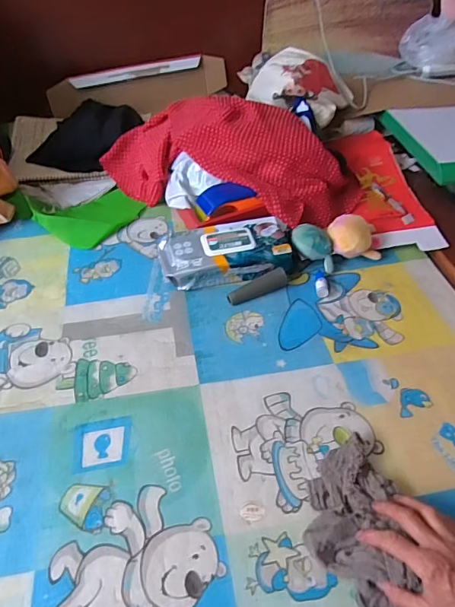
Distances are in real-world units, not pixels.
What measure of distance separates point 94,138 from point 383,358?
79.9cm

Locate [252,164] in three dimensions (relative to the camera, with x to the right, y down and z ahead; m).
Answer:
(0.050, -0.281, 0.870)

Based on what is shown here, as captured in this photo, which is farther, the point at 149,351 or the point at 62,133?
the point at 62,133

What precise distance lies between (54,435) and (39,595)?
189 mm

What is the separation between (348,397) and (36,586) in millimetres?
455

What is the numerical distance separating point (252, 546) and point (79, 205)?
0.752 metres

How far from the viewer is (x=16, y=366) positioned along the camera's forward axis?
2.228ft

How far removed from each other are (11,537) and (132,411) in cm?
20.4

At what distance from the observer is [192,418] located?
614 millimetres

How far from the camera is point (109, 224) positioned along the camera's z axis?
2.916 feet

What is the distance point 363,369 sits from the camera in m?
0.668

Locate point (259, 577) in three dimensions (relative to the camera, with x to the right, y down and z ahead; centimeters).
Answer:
(3.5, 30.5, 47.9)

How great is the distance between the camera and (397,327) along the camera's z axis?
0.723 meters

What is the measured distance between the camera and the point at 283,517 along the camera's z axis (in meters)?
0.522

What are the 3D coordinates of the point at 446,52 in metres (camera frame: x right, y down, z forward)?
(0.580, -0.666, 1.141)

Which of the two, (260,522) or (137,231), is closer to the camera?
(260,522)

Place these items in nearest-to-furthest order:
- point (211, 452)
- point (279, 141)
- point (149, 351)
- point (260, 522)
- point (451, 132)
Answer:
1. point (260, 522)
2. point (211, 452)
3. point (149, 351)
4. point (279, 141)
5. point (451, 132)

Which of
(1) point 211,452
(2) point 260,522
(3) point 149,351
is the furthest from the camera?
(3) point 149,351

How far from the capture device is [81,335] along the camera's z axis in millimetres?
726

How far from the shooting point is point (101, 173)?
3.278ft

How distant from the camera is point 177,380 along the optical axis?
663 mm

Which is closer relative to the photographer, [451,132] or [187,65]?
[451,132]

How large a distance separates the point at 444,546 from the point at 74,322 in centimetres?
61.3
